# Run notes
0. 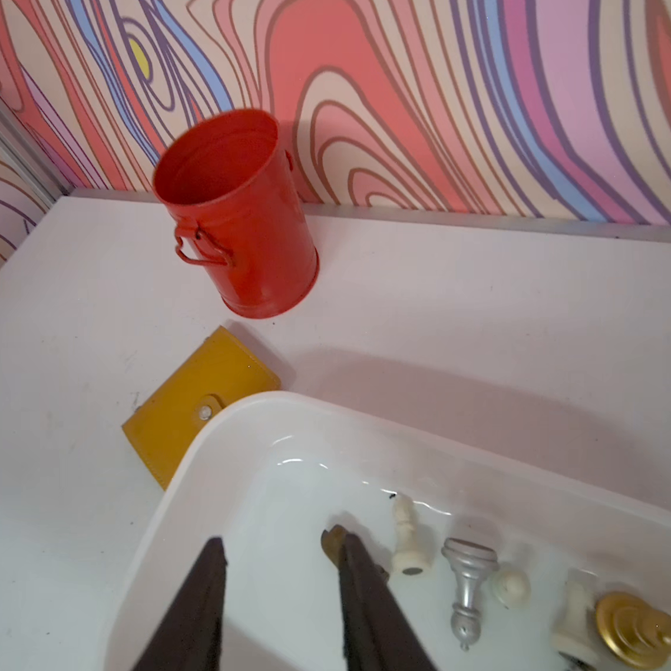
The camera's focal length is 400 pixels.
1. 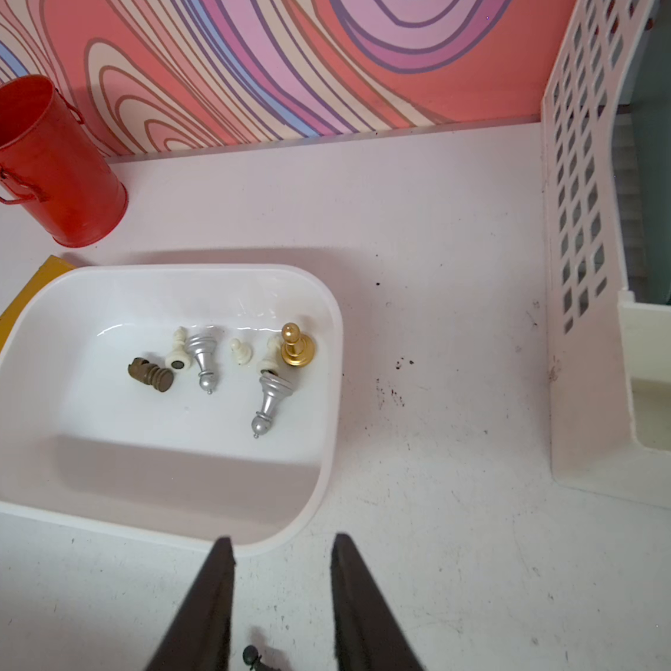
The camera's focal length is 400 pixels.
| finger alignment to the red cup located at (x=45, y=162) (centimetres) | left: 21.4, then up: 5.5 |
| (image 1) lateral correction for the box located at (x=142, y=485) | left |
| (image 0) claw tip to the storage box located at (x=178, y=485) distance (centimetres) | 14.2 |
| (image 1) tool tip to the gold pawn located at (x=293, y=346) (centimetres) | 20.5 |
